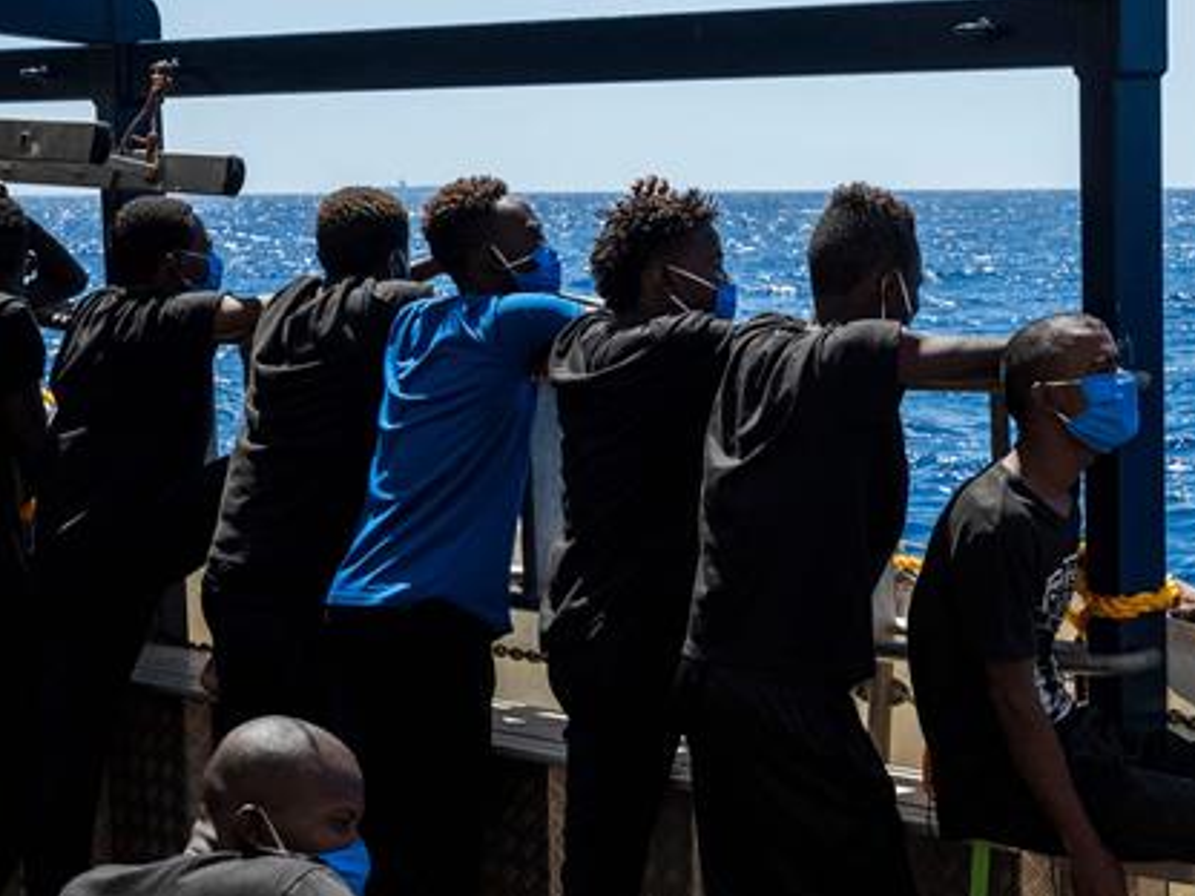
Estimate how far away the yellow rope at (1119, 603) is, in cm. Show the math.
Edges: (1070, 595), (1186, 604)
Physical span ≈ 22.3 cm
Span in pixels = sqrt((1186 - 1070)^2 + (604 - 595)^2) = 116 px
Focal length ≈ 2880 px
Distance = focal length * physical span / span in pixels = 2880 * 22.3 / 116 = 553.7 cm
